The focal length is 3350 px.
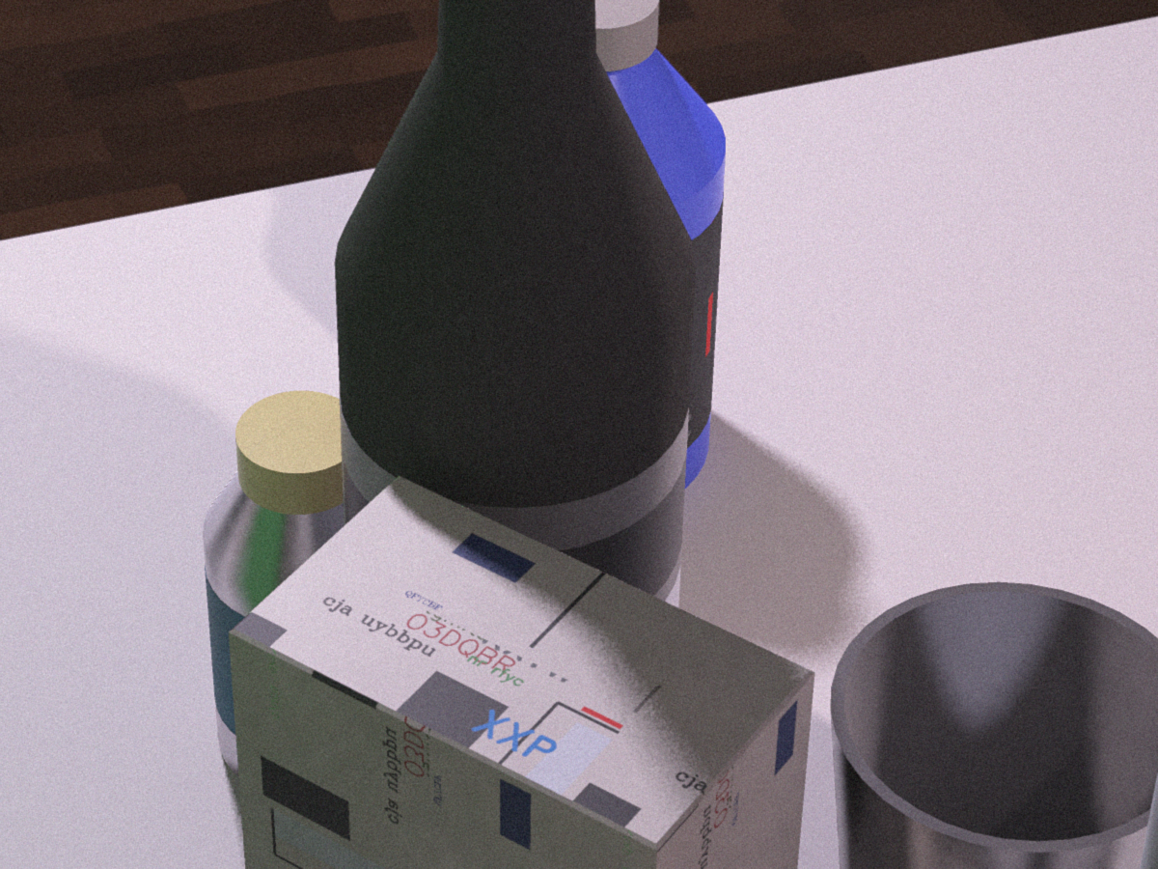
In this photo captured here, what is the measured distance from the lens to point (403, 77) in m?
2.527

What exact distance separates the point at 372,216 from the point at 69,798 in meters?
0.221

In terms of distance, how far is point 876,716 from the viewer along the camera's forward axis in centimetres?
74.2

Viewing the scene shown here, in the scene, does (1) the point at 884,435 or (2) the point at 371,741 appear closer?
(2) the point at 371,741

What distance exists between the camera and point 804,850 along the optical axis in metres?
0.829

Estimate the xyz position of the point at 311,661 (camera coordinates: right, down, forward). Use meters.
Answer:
(-0.052, 0.044, 0.652)

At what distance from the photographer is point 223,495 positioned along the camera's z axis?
31.69 inches

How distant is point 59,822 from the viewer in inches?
32.72

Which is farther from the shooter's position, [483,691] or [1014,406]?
[1014,406]

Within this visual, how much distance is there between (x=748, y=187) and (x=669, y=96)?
180 millimetres

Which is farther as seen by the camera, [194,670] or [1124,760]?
[194,670]

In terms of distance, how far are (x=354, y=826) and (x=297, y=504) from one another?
13.2cm

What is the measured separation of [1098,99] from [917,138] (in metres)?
0.064

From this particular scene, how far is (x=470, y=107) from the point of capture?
0.661 m

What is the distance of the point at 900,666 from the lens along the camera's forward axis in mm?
741

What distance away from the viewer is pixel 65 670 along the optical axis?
87.1 cm

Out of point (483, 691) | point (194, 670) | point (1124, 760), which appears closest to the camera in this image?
point (483, 691)

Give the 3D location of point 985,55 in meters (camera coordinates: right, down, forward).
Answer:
(0.133, -0.124, 1.093)

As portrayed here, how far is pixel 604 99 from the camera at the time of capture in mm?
670

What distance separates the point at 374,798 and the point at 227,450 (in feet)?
0.953

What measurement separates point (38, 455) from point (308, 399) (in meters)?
0.162

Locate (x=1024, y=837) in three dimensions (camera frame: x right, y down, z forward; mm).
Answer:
(103, 94, 777)

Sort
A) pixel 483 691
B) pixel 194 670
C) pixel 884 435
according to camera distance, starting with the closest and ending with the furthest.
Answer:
pixel 483 691
pixel 194 670
pixel 884 435
